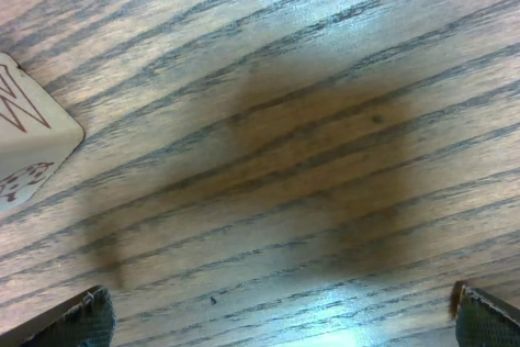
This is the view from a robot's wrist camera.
The planar move that aligns the end effector with the block @ (x=9, y=134) is 5.7 cm left and 4.8 cm up.
